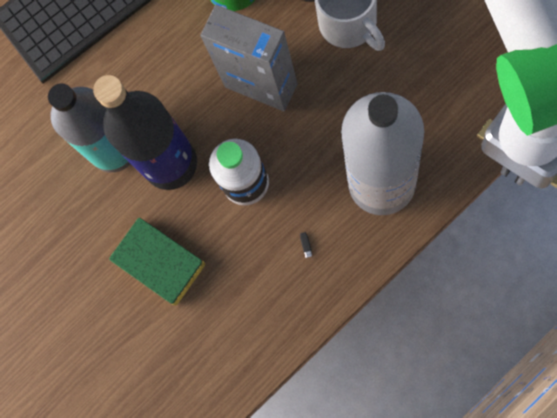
Q: Need depth of the spot at column 63, row 119 from the camera. (in metres) No need to be exact.
A: 1.1 m
Q: Compared with the bottle at column 382, row 151, is the plug at column 305, row 244 farther from the camera? Yes or no?
A: yes
Q: What's the depth of the mug at column 349, row 28 in this frame in metres? No need to be exact.
A: 1.2 m
Q: Under 0.78 m from the camera, the spot at column 412, row 198? Yes or no?
A: no
Q: What depth does the camera see the spot at column 345, row 12 at in metres? No need to be exact.
A: 1.3 m
Q: Depth estimate for the spot at column 225, row 188, please. (in metres) No need to be exact.
A: 1.2 m
Q: What distance is the spot at column 526, row 243 from the camera at in metres? No need to be exact.
A: 2.0 m
Q: Depth of the spot at column 338, row 61 from the viewer in metres? No need to be exact.
A: 1.3 m
